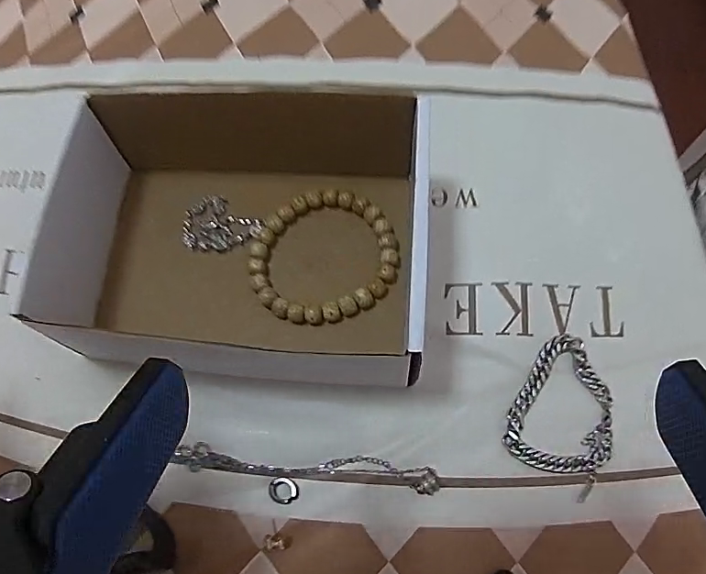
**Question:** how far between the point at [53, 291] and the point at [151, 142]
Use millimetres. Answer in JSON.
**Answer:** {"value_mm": 99}

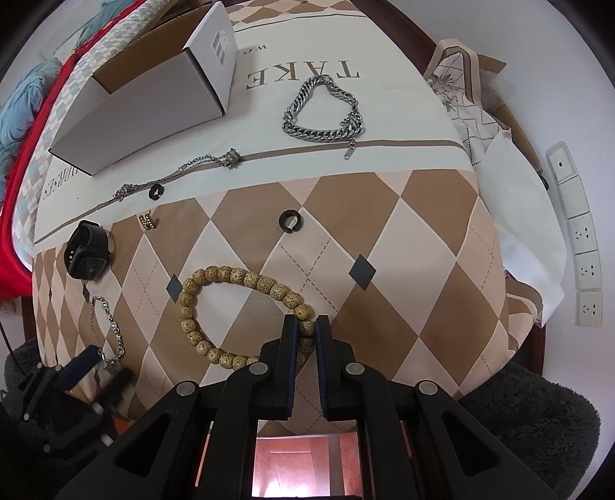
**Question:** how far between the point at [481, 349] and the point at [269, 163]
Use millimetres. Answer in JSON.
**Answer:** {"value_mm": 183}

